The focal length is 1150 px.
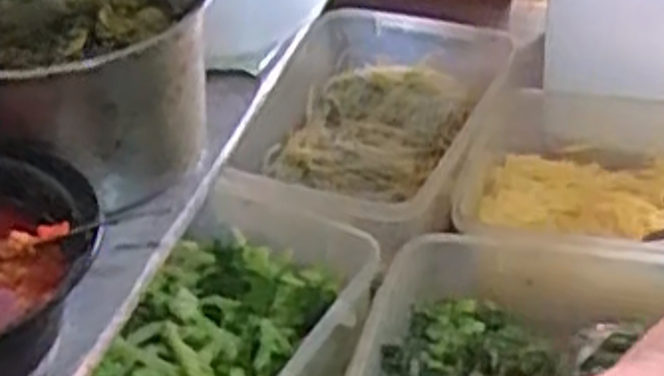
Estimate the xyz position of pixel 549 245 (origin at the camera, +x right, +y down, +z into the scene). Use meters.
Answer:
(0.158, 0.042, 0.836)

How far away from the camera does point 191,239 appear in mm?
944

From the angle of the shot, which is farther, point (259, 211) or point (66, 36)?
point (259, 211)

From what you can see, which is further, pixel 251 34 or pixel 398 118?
pixel 398 118

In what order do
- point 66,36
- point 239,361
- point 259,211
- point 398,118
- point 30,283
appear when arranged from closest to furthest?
point 30,283
point 66,36
point 239,361
point 259,211
point 398,118

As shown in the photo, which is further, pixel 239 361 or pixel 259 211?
pixel 259 211

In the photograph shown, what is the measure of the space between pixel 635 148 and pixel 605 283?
0.257 metres

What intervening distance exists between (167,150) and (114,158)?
38mm

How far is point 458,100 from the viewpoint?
1.185m

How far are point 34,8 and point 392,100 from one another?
61.9 centimetres

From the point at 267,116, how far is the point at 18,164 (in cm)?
56.5

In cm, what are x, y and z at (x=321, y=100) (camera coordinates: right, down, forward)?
(-1.1, -8.9, 117.3)

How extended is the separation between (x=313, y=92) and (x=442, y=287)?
35.5cm

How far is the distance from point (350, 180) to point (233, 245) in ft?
0.595

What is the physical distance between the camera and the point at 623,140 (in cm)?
105.9

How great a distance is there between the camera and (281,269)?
0.911 metres

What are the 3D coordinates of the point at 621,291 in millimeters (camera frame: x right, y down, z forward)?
(214, 76, 855)

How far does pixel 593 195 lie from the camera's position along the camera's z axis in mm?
981

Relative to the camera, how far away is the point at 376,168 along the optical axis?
3.529 ft

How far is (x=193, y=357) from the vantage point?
2.687ft

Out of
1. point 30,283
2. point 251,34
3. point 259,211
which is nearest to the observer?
point 30,283

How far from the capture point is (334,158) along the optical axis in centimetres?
107.8

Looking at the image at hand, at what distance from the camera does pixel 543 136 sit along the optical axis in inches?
42.19
